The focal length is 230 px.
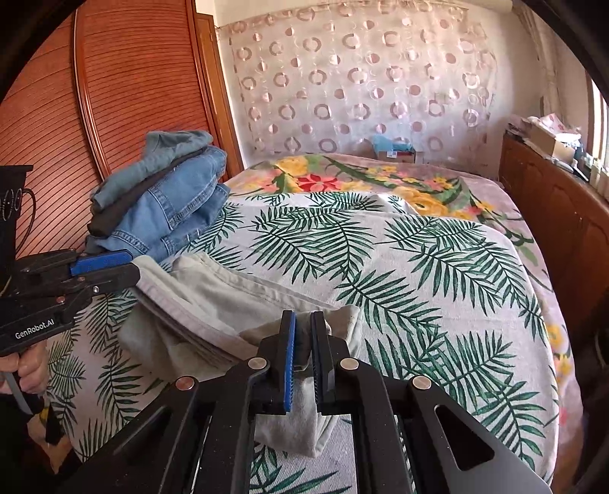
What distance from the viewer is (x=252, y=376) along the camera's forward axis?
7.3 centimetres

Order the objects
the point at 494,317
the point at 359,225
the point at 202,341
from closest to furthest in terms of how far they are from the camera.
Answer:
the point at 202,341, the point at 494,317, the point at 359,225

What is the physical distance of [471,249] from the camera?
253 mm

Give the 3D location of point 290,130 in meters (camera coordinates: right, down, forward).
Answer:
(-0.102, -1.160, 1.874)

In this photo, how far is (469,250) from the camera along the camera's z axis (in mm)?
252

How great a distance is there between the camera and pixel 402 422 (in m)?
0.062

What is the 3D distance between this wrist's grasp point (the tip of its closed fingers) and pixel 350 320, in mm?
64

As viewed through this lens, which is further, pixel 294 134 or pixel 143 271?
pixel 294 134

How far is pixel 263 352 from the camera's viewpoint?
0.092m

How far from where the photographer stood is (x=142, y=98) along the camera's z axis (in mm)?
656

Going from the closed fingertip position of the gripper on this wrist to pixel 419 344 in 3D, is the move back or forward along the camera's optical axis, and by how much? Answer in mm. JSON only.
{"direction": "forward", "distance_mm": 47}

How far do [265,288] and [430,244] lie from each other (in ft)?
0.696

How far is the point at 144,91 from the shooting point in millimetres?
646

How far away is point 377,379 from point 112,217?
330mm

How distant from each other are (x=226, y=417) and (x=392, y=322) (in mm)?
179

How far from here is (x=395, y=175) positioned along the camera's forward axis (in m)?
1.081

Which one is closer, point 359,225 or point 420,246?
point 420,246

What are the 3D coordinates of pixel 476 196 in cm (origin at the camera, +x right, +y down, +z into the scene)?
(80.1, -29.4, 84.0)

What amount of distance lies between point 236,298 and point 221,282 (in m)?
0.035

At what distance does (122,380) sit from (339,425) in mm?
221

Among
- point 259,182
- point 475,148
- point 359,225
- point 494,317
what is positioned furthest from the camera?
point 475,148

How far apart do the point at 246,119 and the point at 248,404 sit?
236.4 cm

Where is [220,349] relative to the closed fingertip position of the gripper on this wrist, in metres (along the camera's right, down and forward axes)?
(-0.055, 0.023, 0.013)

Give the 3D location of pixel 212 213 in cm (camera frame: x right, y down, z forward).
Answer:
(-15.2, -7.9, 37.3)

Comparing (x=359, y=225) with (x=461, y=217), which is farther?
(x=461, y=217)

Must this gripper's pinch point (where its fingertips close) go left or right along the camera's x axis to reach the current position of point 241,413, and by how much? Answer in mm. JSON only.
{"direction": "left", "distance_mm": 19}

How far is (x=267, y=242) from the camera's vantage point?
0.322 meters
